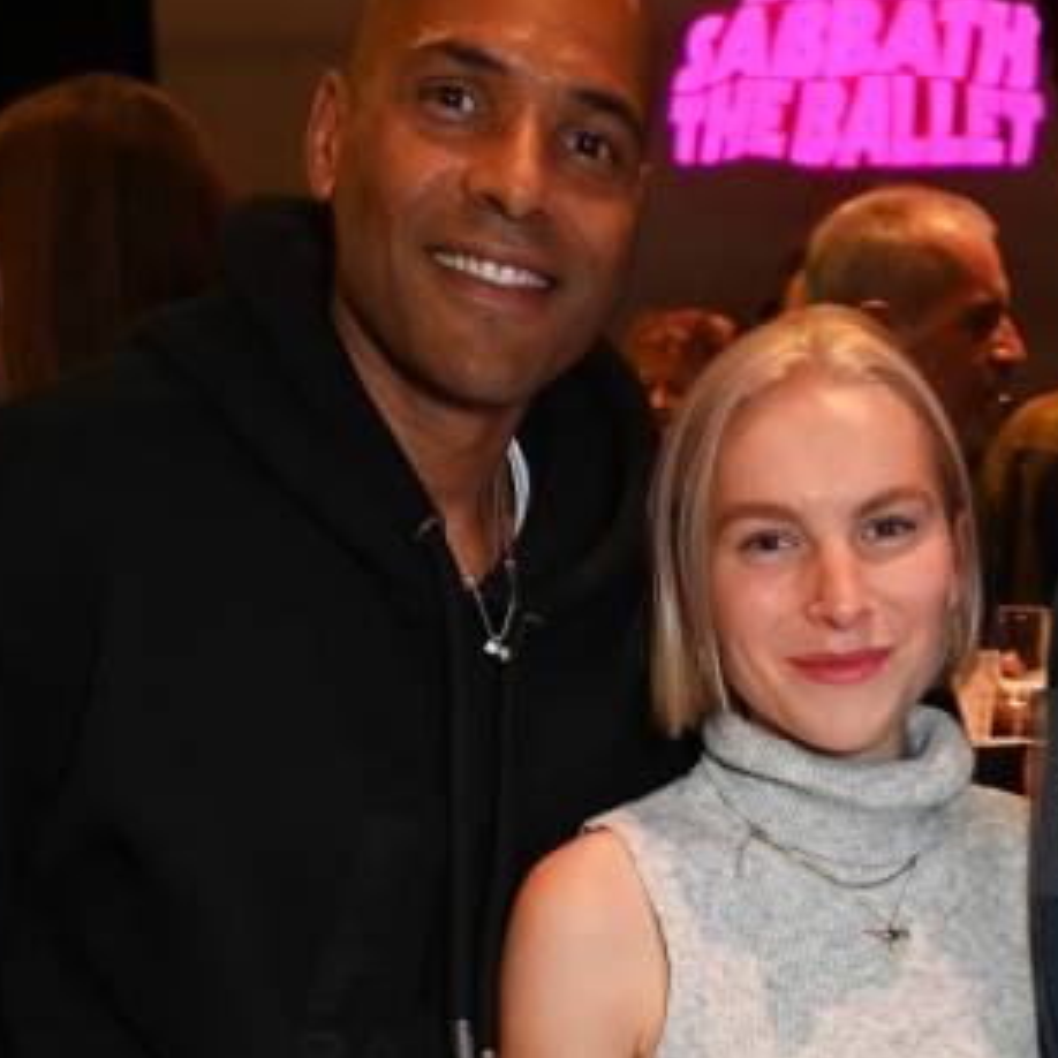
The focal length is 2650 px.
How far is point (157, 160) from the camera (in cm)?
245.2
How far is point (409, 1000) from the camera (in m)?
1.660
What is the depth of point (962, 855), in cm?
172.8
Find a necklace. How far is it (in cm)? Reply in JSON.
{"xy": [838, 879], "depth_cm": 166.8}
